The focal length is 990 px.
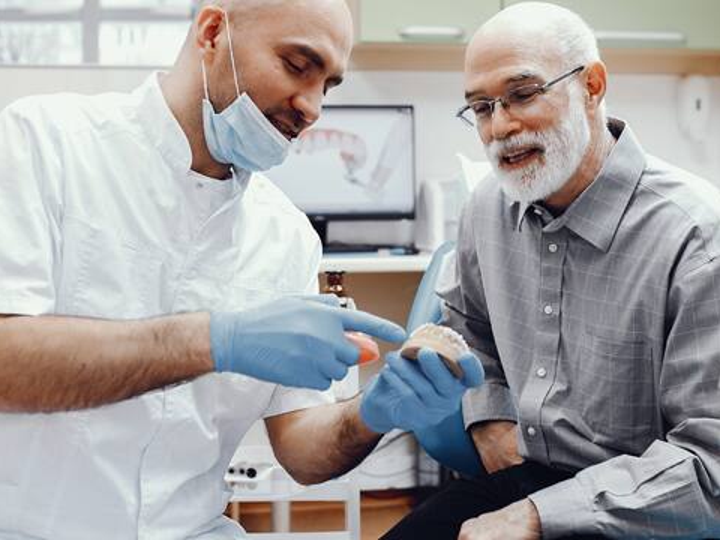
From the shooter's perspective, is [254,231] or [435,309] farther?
[435,309]

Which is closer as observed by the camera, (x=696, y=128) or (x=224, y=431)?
(x=224, y=431)

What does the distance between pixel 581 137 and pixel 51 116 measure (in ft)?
2.55

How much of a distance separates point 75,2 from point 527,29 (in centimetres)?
212

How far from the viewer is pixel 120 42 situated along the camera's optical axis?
10.5 feet

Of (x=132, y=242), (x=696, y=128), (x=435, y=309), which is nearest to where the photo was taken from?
(x=132, y=242)

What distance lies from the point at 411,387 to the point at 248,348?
0.22 metres

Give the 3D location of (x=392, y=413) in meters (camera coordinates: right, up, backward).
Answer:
(0.04, -0.19, -1.29)

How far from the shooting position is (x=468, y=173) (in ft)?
8.48

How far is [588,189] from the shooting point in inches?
58.5

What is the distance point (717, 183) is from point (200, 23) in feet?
8.74

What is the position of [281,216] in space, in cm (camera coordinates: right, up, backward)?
(-12, 8, -151)

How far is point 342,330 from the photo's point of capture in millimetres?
1191

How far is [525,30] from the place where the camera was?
1.51 metres

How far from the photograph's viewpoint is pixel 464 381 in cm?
122

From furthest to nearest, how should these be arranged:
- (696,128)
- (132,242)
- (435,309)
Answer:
(696,128), (435,309), (132,242)

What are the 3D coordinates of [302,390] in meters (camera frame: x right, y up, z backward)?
(-0.09, -0.18, -1.47)

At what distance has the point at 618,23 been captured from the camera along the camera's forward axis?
318 cm

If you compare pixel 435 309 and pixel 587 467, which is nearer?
pixel 587 467

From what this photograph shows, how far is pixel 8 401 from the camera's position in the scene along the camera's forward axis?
1.16 metres

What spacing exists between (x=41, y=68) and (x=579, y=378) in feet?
7.05

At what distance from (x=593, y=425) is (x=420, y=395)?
362 mm

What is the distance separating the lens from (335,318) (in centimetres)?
118
